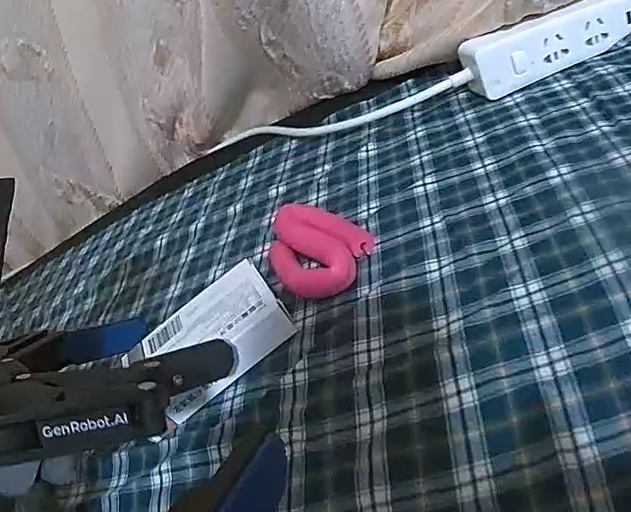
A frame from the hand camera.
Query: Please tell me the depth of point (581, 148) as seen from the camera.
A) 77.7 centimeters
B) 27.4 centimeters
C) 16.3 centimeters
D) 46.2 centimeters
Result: B
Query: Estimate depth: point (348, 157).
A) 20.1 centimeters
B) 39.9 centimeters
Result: B
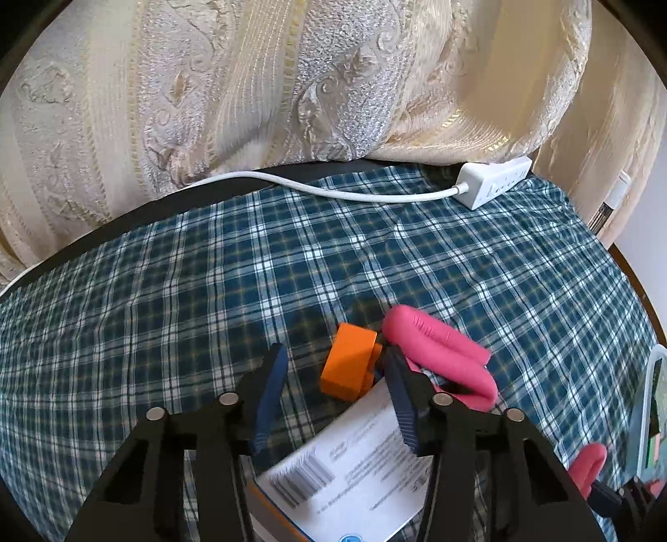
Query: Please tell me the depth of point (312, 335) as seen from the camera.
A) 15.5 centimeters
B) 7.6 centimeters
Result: A
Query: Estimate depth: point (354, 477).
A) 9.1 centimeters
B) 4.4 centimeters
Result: A
